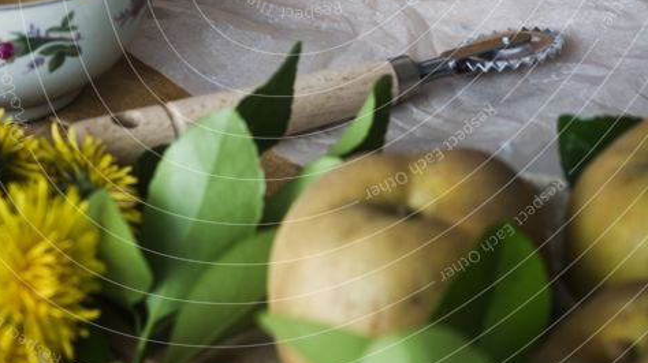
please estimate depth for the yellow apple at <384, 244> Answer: About 55.9 cm
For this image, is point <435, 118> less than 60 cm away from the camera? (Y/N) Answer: N
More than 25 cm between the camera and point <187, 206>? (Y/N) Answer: Y
